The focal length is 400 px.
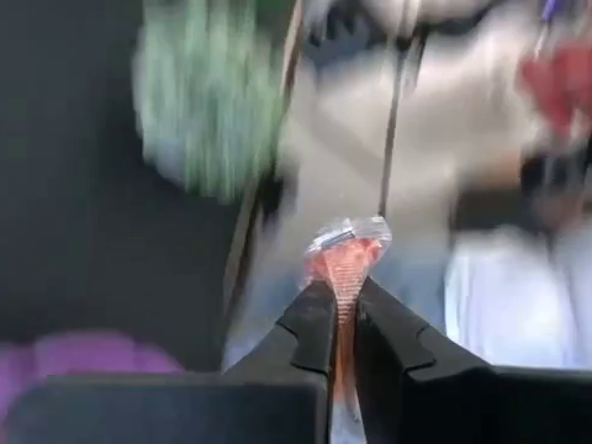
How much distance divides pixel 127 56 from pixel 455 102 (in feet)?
7.533

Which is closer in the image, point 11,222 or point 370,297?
point 370,297

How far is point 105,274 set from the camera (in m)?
0.374

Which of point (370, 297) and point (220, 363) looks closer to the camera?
point (370, 297)

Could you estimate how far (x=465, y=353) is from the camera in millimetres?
65

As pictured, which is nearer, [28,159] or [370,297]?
[370,297]

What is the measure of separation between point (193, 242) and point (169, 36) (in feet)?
0.689

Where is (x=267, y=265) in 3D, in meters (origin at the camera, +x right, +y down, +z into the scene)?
(-0.037, 0.057, 0.522)

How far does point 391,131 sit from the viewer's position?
2.534 meters

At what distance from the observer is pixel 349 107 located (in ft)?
7.333

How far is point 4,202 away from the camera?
32.4 cm

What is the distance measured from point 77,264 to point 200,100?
0.182m

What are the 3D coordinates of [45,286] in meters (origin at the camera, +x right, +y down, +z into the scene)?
(-0.210, 0.054, 0.337)

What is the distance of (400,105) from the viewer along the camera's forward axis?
8.098ft

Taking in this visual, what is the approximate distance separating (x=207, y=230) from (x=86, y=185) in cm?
13.7

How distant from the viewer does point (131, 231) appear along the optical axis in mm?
397

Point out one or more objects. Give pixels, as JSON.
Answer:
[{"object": "pinkish wrapped sweet", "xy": [348, 252]}]

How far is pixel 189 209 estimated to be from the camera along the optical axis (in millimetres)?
450
